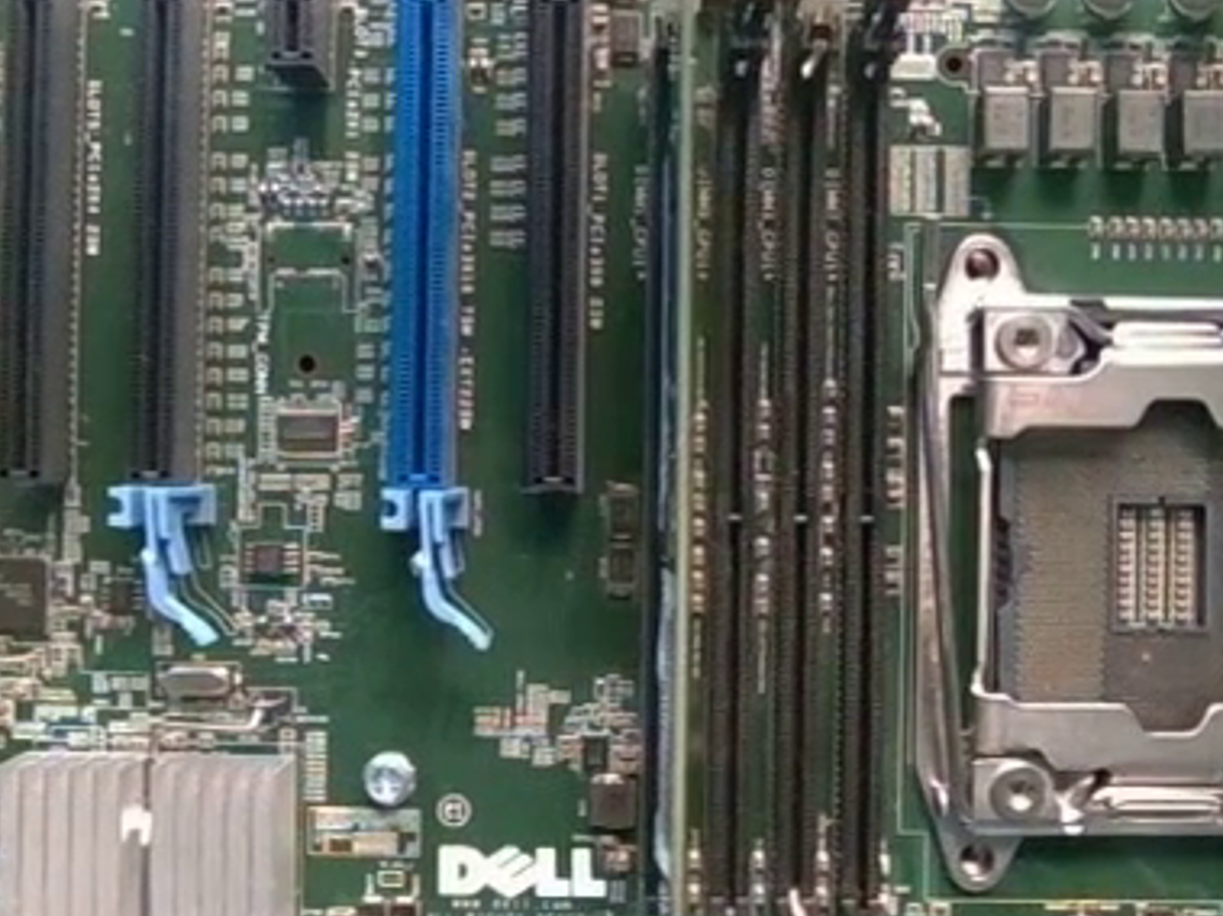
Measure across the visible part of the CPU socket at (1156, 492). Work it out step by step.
Actual span ≈ 8.3 cm
Opposite edges: (1156, 301), (1156, 833)
Span in pixels = 833 - 301 = 532 px
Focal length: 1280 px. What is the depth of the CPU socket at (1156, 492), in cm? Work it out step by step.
Distance from the camera = focal length * actual span / span in pixels = 1280 * 8.3 / 532 = 20.0 cm
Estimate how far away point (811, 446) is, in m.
0.201
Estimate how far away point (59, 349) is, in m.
0.199
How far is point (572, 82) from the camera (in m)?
0.196
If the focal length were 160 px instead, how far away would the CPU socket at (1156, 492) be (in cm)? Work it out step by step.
Distance from the camera = focal length * actual span / span in pixels = 160 * 8.3 / 532 = 2.5 cm
